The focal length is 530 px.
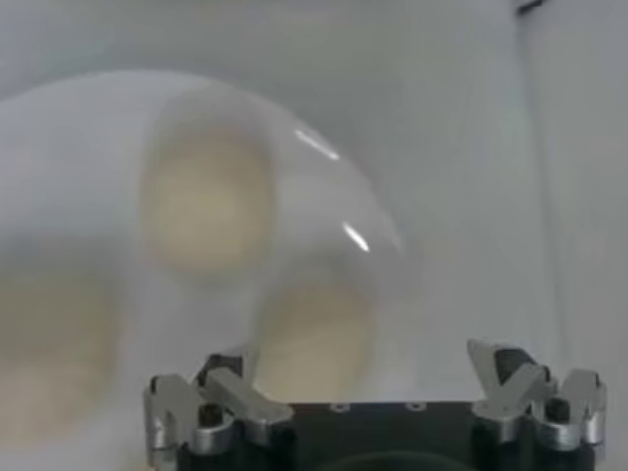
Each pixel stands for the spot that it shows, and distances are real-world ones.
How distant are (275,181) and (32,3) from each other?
0.169 m

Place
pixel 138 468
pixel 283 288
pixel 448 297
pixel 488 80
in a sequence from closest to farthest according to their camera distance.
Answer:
pixel 138 468, pixel 283 288, pixel 448 297, pixel 488 80

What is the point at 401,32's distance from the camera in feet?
1.395

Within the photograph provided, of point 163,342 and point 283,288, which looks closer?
point 163,342

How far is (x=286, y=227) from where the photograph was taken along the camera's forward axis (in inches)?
13.60

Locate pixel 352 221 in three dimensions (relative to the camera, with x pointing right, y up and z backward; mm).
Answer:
(27, 10, -364)

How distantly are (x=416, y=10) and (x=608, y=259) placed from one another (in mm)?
265

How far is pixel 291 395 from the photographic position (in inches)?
13.13

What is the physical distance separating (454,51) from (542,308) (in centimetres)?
23.8

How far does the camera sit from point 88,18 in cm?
31.3

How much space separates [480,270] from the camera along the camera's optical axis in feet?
1.399

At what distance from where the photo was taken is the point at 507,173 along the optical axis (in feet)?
1.503

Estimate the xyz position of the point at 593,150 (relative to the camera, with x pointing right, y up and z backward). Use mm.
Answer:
(243, 73, -442)

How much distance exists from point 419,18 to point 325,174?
0.183m

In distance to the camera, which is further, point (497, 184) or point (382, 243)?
point (497, 184)

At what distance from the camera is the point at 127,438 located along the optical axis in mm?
287

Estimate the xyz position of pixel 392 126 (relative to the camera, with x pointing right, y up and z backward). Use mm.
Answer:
(61, 84, -406)

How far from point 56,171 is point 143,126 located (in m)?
0.052

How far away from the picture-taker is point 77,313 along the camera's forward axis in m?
0.284

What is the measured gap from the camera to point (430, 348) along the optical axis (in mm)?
391

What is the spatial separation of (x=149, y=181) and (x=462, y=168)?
25.4 cm

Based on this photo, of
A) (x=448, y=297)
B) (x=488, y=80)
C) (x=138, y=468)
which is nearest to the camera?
(x=138, y=468)

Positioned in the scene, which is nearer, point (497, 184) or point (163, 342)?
point (163, 342)
